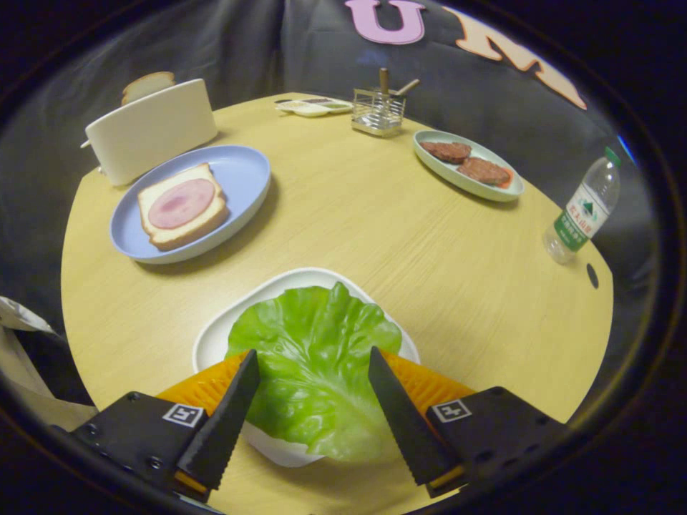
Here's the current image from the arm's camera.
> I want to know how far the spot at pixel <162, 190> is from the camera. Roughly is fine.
The spot at pixel <162, 190> sits 21 centimetres from the camera.
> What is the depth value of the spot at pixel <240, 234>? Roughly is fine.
The spot at pixel <240, 234> lies at roughly 22 centimetres from the camera.
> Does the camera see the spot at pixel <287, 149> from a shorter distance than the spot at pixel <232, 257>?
no
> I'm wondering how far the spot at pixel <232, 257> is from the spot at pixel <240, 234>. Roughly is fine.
The distance from the spot at pixel <240, 234> to the spot at pixel <232, 257> is 3 centimetres.
